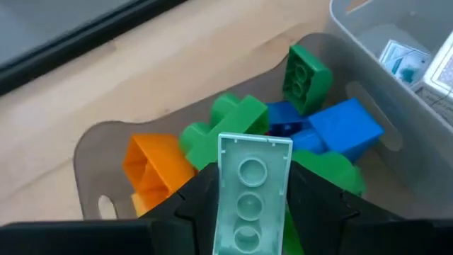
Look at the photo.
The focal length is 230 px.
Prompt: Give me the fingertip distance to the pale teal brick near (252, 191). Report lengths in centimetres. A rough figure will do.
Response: 1 cm

